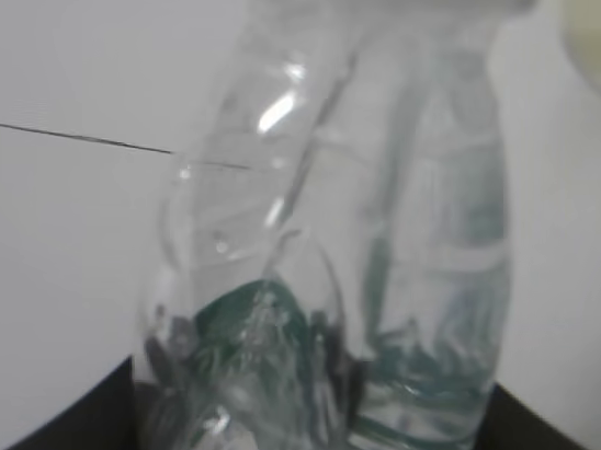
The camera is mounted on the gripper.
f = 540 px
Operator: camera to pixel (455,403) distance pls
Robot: about 0.090 meters
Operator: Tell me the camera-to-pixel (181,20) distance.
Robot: about 0.264 meters
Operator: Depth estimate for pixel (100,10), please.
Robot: about 0.255 meters
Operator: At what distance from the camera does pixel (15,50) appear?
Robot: about 0.244 meters
